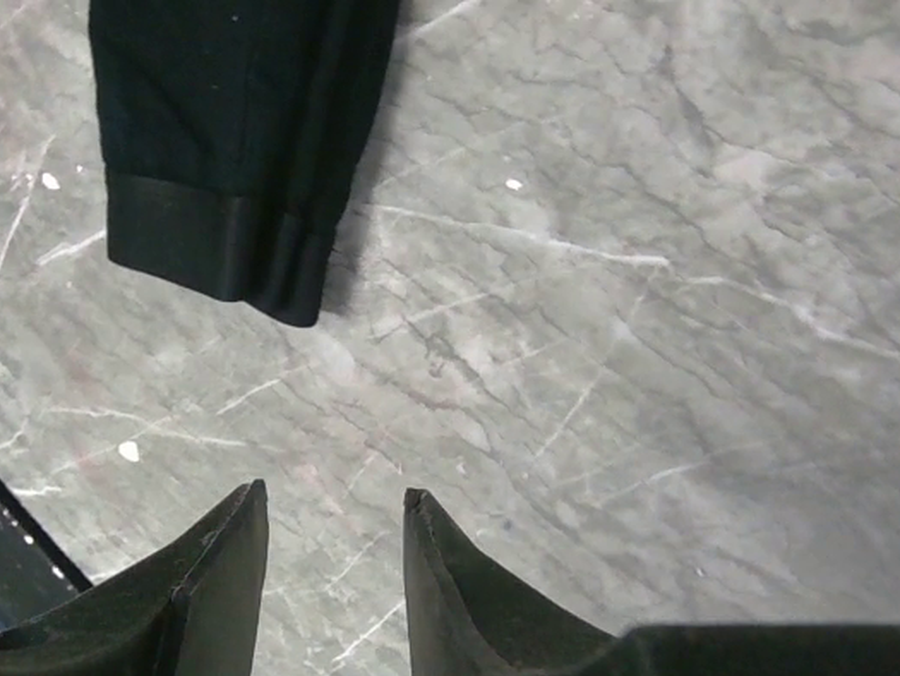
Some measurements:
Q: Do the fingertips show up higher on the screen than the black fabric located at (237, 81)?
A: no
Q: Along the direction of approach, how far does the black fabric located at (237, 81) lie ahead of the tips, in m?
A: 0.116 m
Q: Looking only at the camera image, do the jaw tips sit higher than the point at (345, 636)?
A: yes
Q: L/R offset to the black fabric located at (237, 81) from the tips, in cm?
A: 2.8 cm to the left
